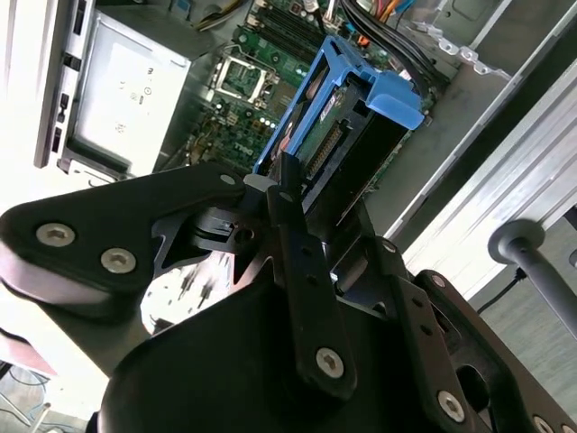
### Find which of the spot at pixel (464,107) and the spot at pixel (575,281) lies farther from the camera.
The spot at pixel (575,281)

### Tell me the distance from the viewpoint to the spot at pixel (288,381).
About 64 mm

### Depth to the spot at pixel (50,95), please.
About 299 mm

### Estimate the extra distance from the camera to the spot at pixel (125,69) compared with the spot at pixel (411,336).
About 217 mm

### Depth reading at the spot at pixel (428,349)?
About 79 mm

